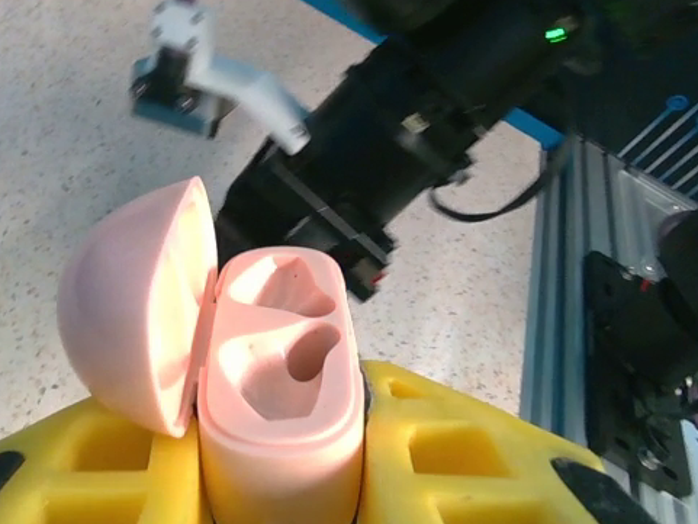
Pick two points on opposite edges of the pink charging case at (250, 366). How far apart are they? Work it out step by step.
Actual size ~ 4.5 cm
Edges: (108, 218), (359, 480)
Apparent size = sqrt((359 - 108)**2 + (480 - 218)**2) = 363 px
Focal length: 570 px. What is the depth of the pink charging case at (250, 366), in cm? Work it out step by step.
Distance from the camera = focal length * actual size / apparent size = 570 * 4.5 / 363 = 7.1 cm
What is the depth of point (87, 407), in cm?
7.2
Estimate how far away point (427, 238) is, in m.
0.444
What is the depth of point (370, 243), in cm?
20.8
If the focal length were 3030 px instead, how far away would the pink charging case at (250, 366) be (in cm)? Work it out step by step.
Distance from the camera = focal length * actual size / apparent size = 3030 * 4.5 / 363 = 37.6 cm
